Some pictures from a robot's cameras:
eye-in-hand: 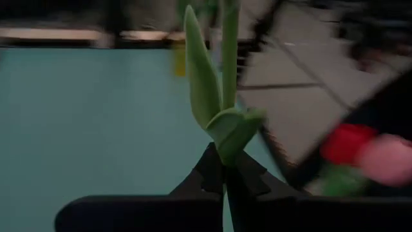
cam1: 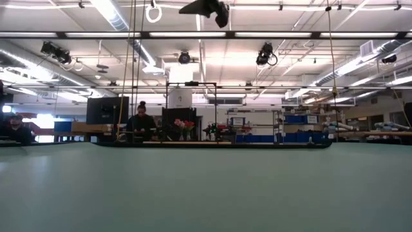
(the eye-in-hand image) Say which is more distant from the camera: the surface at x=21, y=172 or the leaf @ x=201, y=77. surface at x=21, y=172
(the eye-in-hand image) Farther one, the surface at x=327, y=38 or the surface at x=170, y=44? surface at x=327, y=38
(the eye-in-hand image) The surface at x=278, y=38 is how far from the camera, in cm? 326
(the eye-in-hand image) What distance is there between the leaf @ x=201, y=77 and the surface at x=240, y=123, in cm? 3
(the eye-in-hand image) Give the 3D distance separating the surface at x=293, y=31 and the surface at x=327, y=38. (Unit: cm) 63
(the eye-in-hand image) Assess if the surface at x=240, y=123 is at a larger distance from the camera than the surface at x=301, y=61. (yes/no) no
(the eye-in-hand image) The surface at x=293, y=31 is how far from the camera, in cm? 353
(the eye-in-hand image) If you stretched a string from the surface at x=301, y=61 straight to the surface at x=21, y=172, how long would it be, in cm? 309
